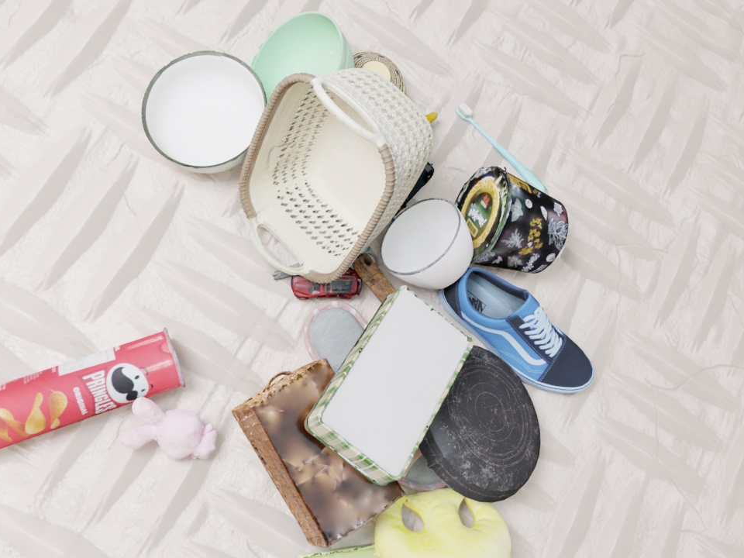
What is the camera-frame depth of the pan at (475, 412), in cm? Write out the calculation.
Edge pixels: (367, 253), (455, 490)
Physical size across the line of sight ≈ 31.3 cm
Apparent size = sqrt((455 - 367)^2 + (490 - 253)^2) = 253 px
Focal length ≈ 710 px
Depth = focal length * physical size / apparent size = 710 * 31.3 / 253 = 87.8 cm
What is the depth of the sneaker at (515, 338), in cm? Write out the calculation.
Edge pixels: (461, 277), (586, 388)
Physical size across the line of sight ≈ 21.7 cm
Apparent size = sqrt((586 - 461)^2 + (388 - 277)^2) = 167 px
Depth = focal length * physical size / apparent size = 710 * 21.7 / 167 = 92.3 cm
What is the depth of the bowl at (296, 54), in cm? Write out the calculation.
Edge pixels: (251, 67), (343, 34)
Physical size across the line of sight ≈ 12.7 cm
Apparent size = sqrt((343 - 251)^2 + (67 - 34)^2) = 98 px
Depth = focal length * physical size / apparent size = 710 * 12.7 / 98 = 92.0 cm
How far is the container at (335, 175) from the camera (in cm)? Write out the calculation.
Edge pixels: (384, 78), (264, 258)
Physical size across the line of sight ≈ 25.3 cm
Apparent size = sqrt((384 - 264)^2 + (258 - 78)^2) = 216 px
Depth = focal length * physical size / apparent size = 710 * 25.3 / 216 = 83.2 cm
